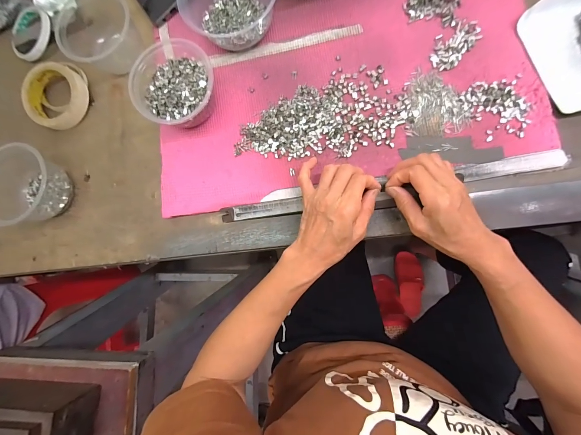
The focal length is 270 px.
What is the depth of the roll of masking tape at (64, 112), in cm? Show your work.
Opposite edges: (20, 95), (90, 95)
Real span ≈ 11.1 cm
Apparent span = 90 − 20 = 70 px
Depth = focal length × real span / apparent span = 270 × 11.1 / 70 = 42.8 cm
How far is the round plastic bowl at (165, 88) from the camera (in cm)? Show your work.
Opposite edges: (171, 38), (171, 126)
Real span ≈ 12.3 cm
Apparent span = 126 − 38 = 88 px
Depth = focal length × real span / apparent span = 270 × 12.3 / 88 = 37.7 cm
